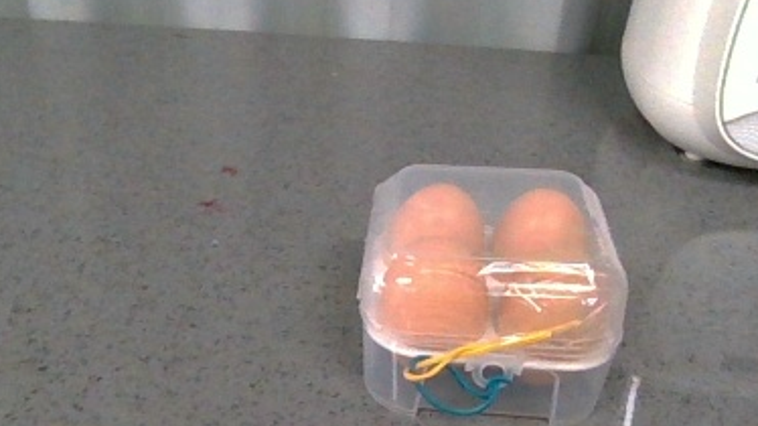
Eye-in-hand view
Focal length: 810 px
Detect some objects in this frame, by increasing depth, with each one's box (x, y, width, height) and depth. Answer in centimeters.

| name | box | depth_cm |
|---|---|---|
| brown egg | [377, 237, 111, 112] | 29.0 |
| brown egg | [497, 268, 107, 73] | 29.2 |
| clear plastic egg container | [359, 164, 269, 260] | 29.7 |
| brown egg | [492, 189, 98, 73] | 33.1 |
| brown egg | [385, 183, 99, 73] | 33.5 |

